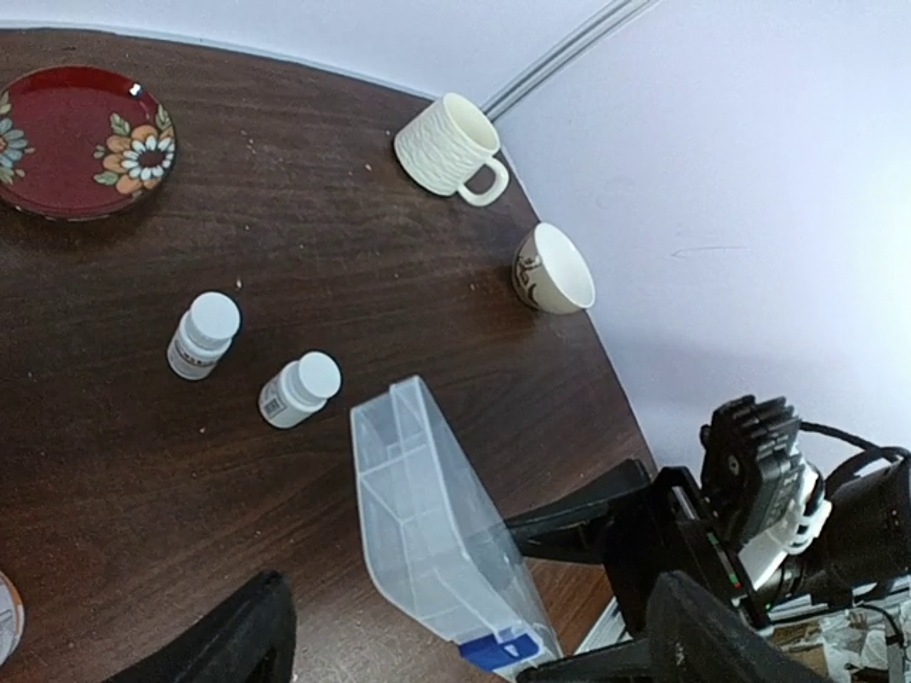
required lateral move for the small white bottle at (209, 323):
left
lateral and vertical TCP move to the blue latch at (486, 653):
0 centimeters right, 4 centimeters down
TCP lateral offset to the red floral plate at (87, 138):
28 centimeters left
